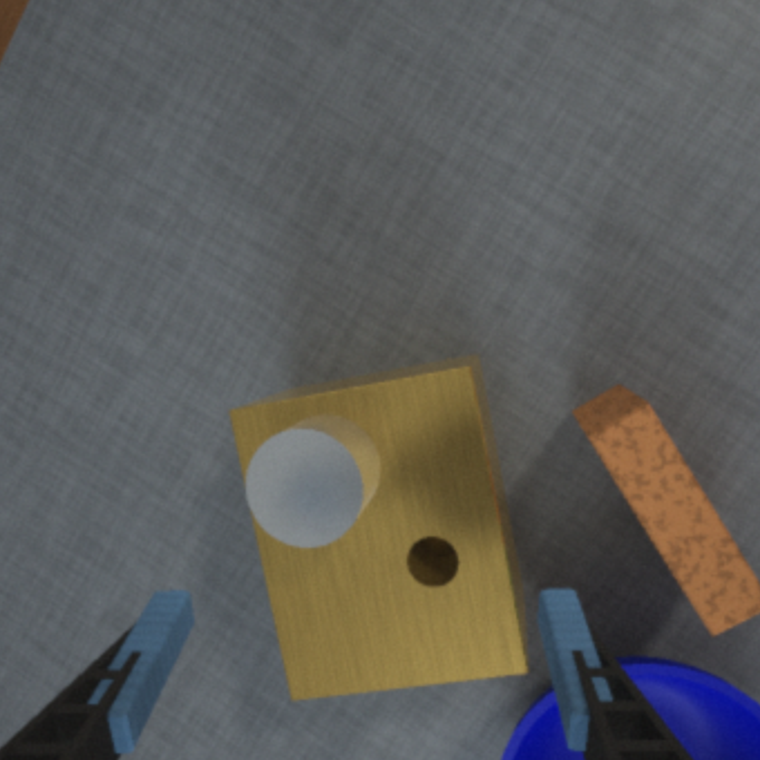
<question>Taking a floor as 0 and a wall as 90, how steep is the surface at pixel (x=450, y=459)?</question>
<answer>0 deg.</answer>
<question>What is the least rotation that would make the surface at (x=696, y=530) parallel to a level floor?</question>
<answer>0 deg.</answer>
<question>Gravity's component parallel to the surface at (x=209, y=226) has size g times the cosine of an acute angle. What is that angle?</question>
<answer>90 deg.</answer>
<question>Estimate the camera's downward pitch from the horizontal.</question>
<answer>77 deg.</answer>
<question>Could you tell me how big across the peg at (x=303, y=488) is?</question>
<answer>2.7 centimeters.</answer>
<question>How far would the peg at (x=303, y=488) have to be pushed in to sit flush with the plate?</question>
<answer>1.9 centimeters.</answer>
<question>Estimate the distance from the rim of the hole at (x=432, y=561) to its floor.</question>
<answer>2.0 centimeters.</answer>
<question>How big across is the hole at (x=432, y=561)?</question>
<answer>1.3 centimeters.</answer>
